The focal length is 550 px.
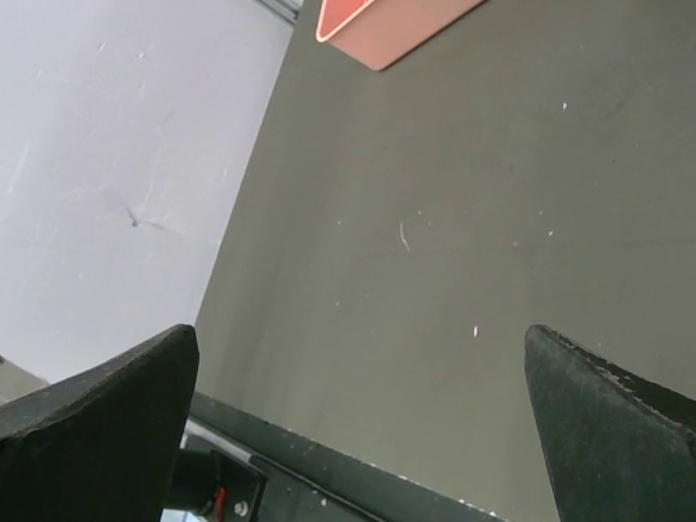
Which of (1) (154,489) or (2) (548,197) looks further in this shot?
(2) (548,197)

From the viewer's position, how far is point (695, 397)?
0.275 metres

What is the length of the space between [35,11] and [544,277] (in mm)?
812

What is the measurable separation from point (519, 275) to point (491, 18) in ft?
0.921

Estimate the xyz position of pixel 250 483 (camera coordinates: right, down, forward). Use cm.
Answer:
(-9.8, 22.3, 55.1)

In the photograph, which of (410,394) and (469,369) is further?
(410,394)

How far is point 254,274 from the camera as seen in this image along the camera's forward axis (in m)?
0.741

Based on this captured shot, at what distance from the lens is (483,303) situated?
0.411m

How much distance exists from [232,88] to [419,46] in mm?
465

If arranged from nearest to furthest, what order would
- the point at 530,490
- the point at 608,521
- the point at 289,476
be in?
the point at 608,521
the point at 530,490
the point at 289,476

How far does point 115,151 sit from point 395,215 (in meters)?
0.537

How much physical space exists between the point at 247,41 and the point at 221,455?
0.722 m

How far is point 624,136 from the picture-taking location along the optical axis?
0.363 m

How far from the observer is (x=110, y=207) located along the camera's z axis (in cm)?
85.9

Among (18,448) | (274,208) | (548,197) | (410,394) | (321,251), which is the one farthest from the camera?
(274,208)

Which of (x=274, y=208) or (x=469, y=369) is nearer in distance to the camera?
(x=469, y=369)

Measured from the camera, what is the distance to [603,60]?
400 millimetres

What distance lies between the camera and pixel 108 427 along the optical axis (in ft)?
0.325

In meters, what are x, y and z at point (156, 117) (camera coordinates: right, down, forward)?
(-0.309, -0.232, 0.899)

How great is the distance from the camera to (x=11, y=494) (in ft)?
0.241

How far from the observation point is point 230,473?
58.5 centimetres

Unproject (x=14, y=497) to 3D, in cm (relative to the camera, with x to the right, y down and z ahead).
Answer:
(-4.4, 3.2, 7.4)

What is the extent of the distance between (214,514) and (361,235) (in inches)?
13.15
